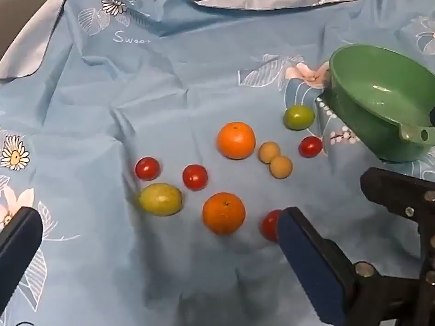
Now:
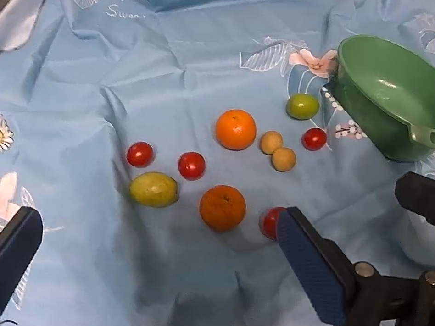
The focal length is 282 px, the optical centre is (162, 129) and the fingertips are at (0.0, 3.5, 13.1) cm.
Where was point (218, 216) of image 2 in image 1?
[220, 220]
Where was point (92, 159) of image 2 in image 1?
[103, 174]
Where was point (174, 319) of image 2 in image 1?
[179, 314]
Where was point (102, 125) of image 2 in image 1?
[112, 143]
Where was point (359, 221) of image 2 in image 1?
[347, 221]
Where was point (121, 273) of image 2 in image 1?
[130, 275]
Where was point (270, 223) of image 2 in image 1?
[269, 225]
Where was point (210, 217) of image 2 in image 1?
[212, 222]
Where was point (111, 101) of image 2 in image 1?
[120, 121]
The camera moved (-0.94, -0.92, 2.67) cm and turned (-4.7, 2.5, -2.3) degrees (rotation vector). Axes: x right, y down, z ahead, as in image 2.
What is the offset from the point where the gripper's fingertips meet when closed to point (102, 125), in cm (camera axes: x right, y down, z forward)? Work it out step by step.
Match in image 1: (112, 143)
Lens distortion: small
With the camera's turn undone = (112, 143) rotated by (4.7, -2.5, 2.3) degrees = (99, 118)
Disparity in y = 118 − 125 = -7 px, too small to triangulate
Depth by eye ≈ 31.1 cm
Right of the camera ≈ -6.8 cm
Down from the camera ≈ -0.4 cm
From the fingertips = (right, down, depth) − fingertips = (-6.8, -0.4, 31.1) − (0.0, 3.5, 13.1) = (-6.8, -3.9, 18.0) cm
Between the fingers? no
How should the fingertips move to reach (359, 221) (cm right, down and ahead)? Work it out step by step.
Match in image 1: (347, 221)
Lens distortion: too large to triangulate
Depth by eye ≈ 19.9 cm
Right of the camera ≈ 17.7 cm
Down from the camera ≈ 8.3 cm
From the fingertips = (right, down, depth) − fingertips = (17.7, 8.3, 19.9) − (0.0, 3.5, 13.1) = (17.7, 4.8, 6.8) cm
Between the fingers? no
